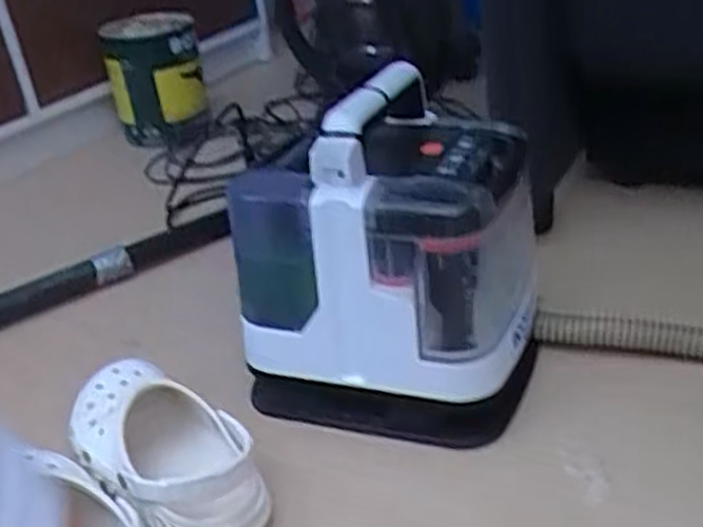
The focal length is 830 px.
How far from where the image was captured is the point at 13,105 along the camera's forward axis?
4.040ft

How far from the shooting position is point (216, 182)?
108.5 cm

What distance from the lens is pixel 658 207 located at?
1007 mm

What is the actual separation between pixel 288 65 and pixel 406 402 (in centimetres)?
80.1

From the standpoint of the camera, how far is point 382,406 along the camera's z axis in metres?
0.695

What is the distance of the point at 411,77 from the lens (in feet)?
2.198

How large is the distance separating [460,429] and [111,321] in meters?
0.423

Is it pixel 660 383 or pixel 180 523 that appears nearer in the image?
pixel 180 523

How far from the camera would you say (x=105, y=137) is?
4.183 feet

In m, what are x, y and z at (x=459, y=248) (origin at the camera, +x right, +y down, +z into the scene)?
(0.078, -0.011, 0.594)

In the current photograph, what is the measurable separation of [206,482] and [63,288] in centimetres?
44.4

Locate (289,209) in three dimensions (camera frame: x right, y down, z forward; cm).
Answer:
(-4.7, -4.2, 63.7)

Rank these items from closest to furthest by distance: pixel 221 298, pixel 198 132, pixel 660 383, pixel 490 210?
pixel 490 210 < pixel 660 383 < pixel 221 298 < pixel 198 132

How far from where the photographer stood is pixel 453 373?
65.4 centimetres

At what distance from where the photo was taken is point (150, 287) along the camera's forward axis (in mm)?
925

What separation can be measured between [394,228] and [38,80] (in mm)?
806

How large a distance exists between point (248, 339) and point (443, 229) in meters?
0.221

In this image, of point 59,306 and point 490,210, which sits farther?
point 59,306

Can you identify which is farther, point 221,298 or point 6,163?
point 6,163

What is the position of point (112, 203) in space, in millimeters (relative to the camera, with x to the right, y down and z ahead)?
(-324, -81, 1141)

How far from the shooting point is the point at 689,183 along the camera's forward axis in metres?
0.951

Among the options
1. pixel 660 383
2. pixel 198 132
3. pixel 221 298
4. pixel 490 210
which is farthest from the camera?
pixel 198 132

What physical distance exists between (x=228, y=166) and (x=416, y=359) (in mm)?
525
